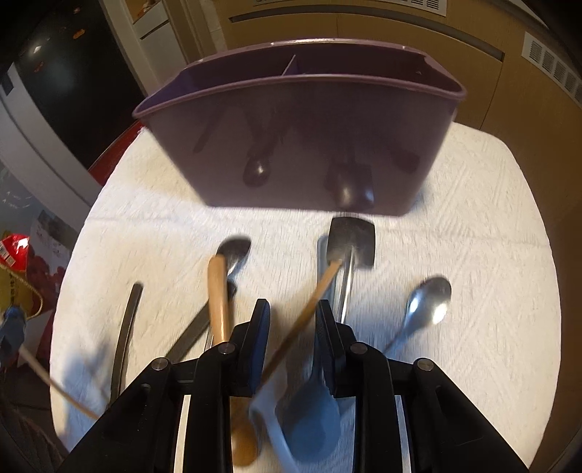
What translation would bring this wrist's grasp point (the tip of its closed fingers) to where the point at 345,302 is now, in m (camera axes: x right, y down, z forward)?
(0.032, -0.002, 0.005)

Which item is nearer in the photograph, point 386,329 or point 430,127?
point 430,127

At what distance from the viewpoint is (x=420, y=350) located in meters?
0.113

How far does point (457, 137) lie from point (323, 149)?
0.684 ft

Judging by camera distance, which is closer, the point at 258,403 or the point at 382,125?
the point at 382,125

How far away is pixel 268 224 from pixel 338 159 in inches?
2.91

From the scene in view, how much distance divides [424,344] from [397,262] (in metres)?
0.059

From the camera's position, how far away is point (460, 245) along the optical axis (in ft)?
0.450

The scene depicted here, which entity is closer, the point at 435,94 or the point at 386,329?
the point at 435,94

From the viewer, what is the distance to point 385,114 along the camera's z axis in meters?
0.082

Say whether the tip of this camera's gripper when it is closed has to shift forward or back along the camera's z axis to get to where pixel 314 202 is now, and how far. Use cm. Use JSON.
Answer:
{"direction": "forward", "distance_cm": 2.8}

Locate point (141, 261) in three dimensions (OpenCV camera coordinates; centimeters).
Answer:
(-13.7, 1.3, 17.1)

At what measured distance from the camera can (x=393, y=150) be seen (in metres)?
0.101

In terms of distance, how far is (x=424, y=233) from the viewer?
146mm

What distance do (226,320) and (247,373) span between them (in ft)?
0.227

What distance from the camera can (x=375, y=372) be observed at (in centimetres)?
6.2

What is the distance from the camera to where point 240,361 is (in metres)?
0.070

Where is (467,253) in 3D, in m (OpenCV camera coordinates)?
(0.134, 0.005, 0.133)

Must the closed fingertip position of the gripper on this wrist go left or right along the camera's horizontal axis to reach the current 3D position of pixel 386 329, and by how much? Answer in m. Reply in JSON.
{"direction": "right", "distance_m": 0.057}

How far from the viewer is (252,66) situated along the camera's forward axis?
125 millimetres

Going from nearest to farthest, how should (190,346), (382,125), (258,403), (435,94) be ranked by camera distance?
(435,94), (382,125), (258,403), (190,346)

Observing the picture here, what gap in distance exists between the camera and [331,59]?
4.47 inches

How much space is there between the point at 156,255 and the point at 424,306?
0.210 metres

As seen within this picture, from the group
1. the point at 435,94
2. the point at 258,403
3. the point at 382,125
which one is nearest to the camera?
the point at 435,94

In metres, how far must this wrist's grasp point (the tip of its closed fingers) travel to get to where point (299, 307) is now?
0.009

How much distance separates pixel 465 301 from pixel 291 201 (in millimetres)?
147

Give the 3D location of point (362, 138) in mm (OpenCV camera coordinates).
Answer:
(35, -54, 98)
